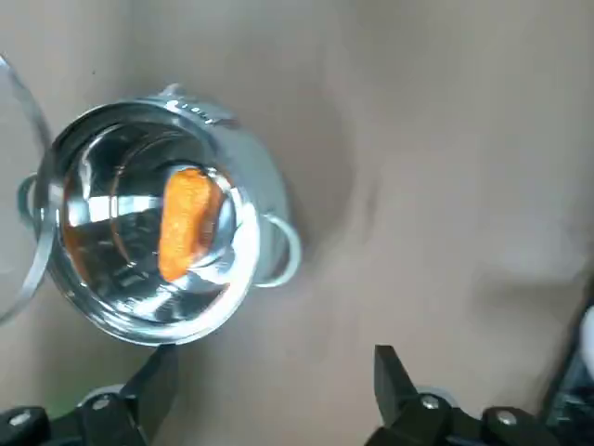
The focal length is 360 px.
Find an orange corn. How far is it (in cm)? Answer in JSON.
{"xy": [192, 195], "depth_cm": 39.8}
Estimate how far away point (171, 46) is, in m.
0.448
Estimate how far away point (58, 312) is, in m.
0.552
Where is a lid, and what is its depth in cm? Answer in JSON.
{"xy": [25, 251], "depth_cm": 51.0}
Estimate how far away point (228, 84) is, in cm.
44.2
